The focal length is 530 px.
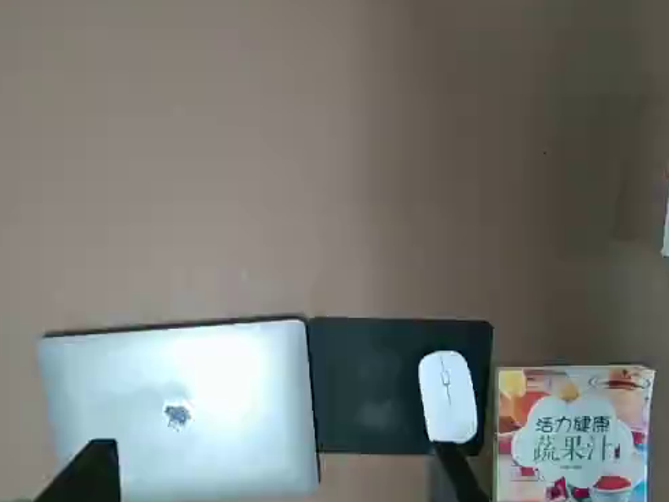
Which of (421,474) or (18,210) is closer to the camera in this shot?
(18,210)

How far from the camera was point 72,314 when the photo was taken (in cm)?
57.8

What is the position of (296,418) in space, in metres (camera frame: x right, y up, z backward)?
(-0.044, -0.191, -0.594)

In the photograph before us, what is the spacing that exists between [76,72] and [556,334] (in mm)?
598

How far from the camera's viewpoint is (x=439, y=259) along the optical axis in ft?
1.936

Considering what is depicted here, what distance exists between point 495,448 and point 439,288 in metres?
0.197

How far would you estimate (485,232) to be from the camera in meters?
0.589

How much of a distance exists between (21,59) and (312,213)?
0.348m

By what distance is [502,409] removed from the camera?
0.599m

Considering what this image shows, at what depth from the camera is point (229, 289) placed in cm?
58.3

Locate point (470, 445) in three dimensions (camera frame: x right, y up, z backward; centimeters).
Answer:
(16.0, -22.9, -61.9)

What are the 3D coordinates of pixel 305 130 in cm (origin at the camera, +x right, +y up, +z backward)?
(-3.1, 12.8, -56.8)

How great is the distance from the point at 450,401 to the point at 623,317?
219 mm

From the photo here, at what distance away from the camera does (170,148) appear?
0.563 meters

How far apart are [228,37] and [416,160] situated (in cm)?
23.5

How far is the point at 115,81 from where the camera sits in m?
0.553

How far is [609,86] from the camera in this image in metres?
0.576

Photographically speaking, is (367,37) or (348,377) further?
(348,377)

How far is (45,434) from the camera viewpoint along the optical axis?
1.942ft

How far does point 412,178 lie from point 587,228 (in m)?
0.202
